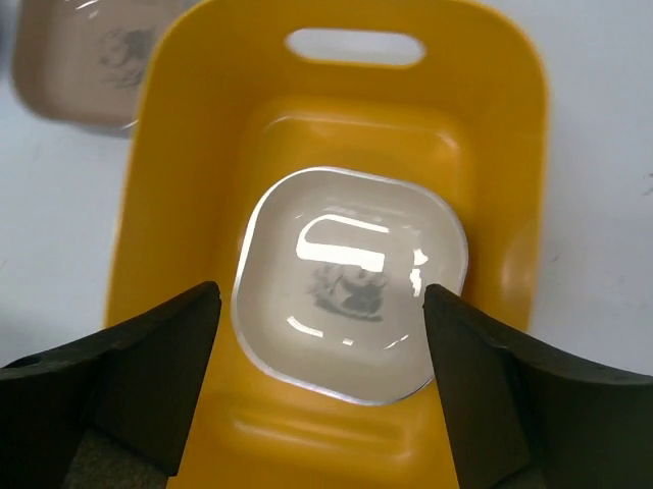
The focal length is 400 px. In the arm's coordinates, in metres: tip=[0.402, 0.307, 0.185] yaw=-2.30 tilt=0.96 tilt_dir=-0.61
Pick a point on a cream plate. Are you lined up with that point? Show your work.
Cream plate: pixel (345, 247)
Spot straight below the gripper: (361, 283)
Gap right in the picture ≈ -0.011 m
Gap up in the picture ≈ 0.026 m
Picture right, in the arm's axes = (cos(yaw), sin(yaw)) = (cos(-2.30), sin(-2.30)) = (-0.666, -0.746)
Picture up, in the arm's axes = (-sin(yaw), cos(yaw)) = (0.746, -0.666)
Move = gap right * picture right + gap up * picture up = -0.011 * (-0.666, -0.746) + 0.026 * (0.746, -0.666) = (0.027, -0.009) m
New position = tip + move = (0.402, 0.307) + (0.027, -0.009) = (0.429, 0.298) m
Length of the move = sqrt(0.027^2 + (-0.009)^2) = 0.028 m
Lined up (within 0.02 m)? 0.028 >= 0.02, so no
